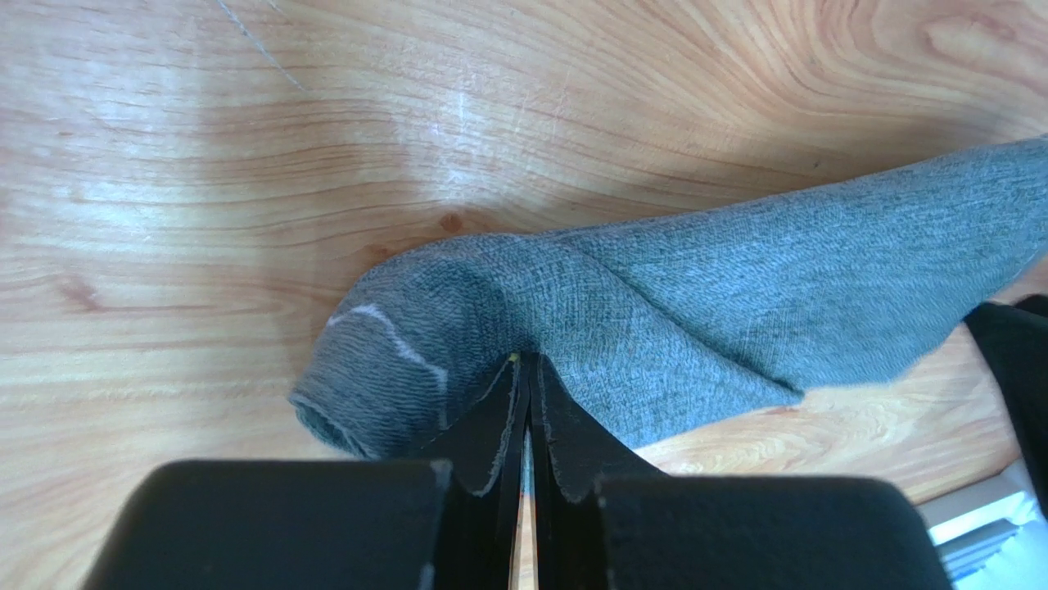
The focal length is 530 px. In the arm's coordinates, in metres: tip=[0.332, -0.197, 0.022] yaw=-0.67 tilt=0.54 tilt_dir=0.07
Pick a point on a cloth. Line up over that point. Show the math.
Cloth: at (704, 312)
Going straight down, the gripper lands at: (510, 342)
Offset right in the image: about 0.054 m
Offset up in the image: about 0.009 m
Image right, in the arm's axes = (cos(yaw), sin(yaw)) = (cos(-0.67), sin(-0.67)) = (0.784, -0.621)
Image up, in the arm's axes = (-sin(yaw), cos(yaw)) = (0.621, 0.784)
Move = offset right * image right + offset up * image up = 0.054 * (0.784, -0.621) + 0.009 * (0.621, 0.784) = (0.048, -0.026) m
New position = tip + move = (0.332, -0.197) + (0.048, -0.026) = (0.380, -0.223) m
Distance to move = sqrt(0.048^2 + (-0.026)^2) = 0.055 m
Lined up before the move (within 0.02 m)? 0.055 >= 0.02, so no
